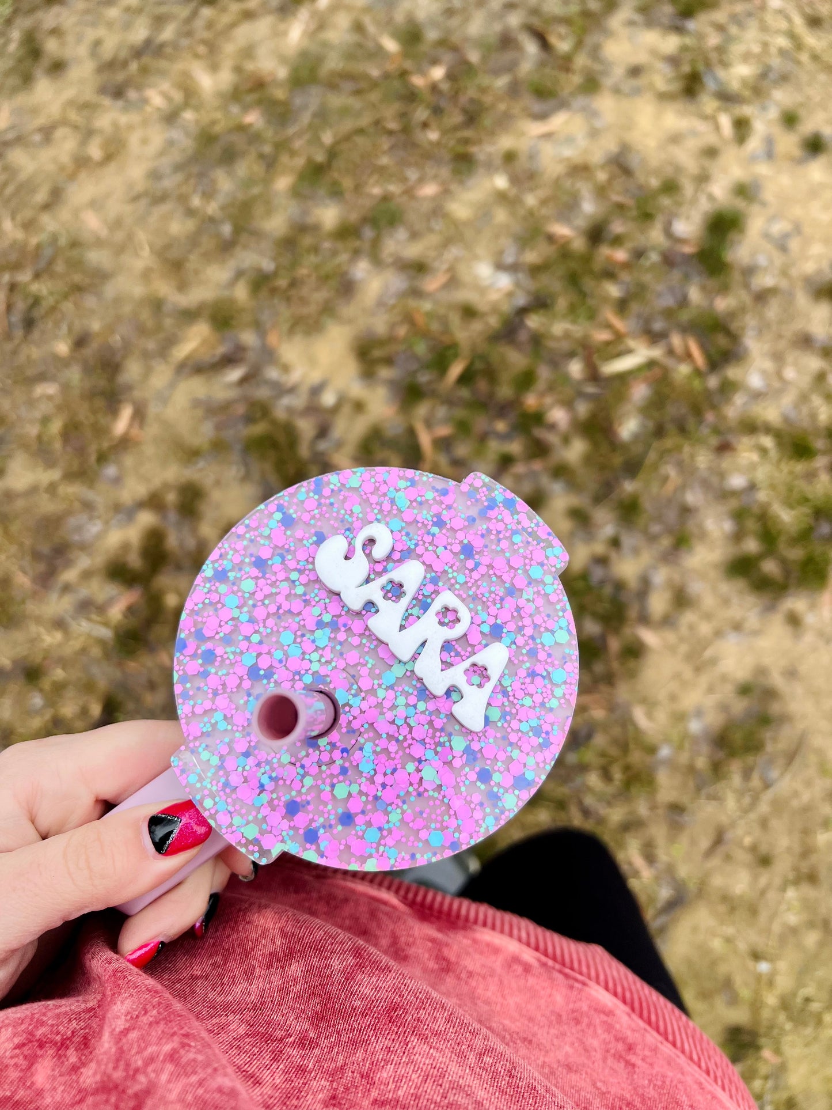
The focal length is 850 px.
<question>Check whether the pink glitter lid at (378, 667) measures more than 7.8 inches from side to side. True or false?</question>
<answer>false</answer>
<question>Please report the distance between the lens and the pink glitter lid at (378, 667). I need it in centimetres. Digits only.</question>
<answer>19.7</answer>
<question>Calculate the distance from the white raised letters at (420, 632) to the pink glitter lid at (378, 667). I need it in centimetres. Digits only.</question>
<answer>1.3</answer>
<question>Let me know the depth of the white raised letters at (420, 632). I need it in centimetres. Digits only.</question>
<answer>19.6</answer>
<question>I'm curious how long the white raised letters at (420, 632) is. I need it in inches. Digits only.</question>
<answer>2.1</answer>
